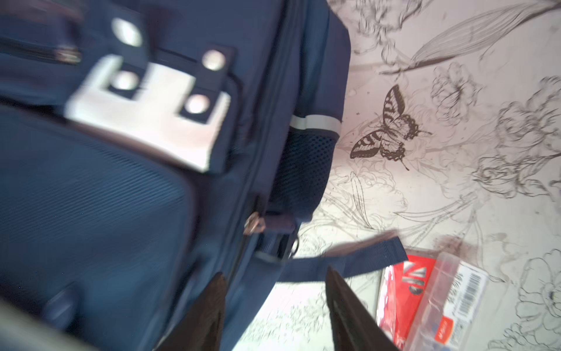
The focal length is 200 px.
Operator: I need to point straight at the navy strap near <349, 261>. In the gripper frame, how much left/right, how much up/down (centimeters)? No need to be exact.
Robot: right by 8 centimeters, down by 9 centimeters
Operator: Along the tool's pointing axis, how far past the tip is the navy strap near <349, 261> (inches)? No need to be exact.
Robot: about 4 inches
